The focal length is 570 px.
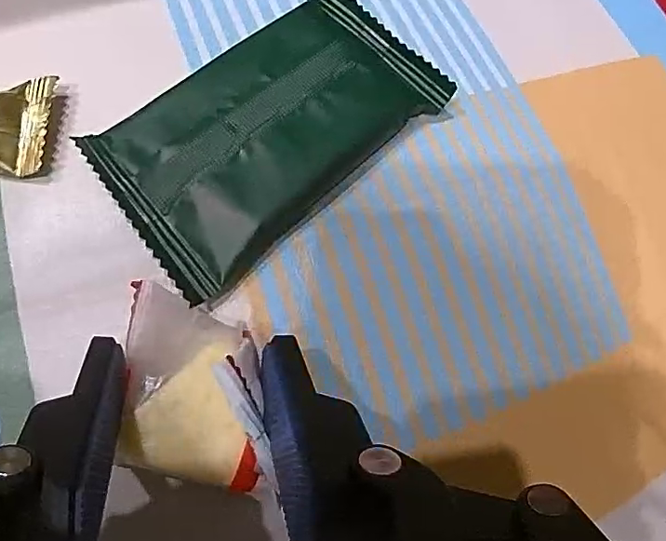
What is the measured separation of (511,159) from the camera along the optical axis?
0.163m

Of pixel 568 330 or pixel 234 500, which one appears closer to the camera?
pixel 234 500

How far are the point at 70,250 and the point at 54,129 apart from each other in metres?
0.037

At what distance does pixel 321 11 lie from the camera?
15.6cm

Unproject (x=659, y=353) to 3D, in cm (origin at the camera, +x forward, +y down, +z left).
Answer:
(15.5, 2.8, -10.2)

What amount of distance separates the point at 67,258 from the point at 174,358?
0.040 meters

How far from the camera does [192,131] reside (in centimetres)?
13.7

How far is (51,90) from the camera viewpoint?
0.135m

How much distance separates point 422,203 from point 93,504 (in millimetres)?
111

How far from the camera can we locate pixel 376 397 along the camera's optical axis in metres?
0.135

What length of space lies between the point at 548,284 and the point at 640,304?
35 millimetres

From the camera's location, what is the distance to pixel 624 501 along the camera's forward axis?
0.139 m

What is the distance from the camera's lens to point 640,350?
15.3cm

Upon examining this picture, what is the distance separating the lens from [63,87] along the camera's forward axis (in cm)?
14.4

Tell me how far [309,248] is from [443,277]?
1.41 inches

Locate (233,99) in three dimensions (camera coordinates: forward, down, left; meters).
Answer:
(0.141, -0.044, 0.025)

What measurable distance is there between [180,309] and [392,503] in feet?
0.237

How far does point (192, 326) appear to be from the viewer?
122mm

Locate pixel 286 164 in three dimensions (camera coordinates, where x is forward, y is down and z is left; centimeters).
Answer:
(13.9, -2.6, 1.1)

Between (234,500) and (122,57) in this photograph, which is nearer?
(234,500)

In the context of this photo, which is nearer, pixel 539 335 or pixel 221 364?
pixel 221 364
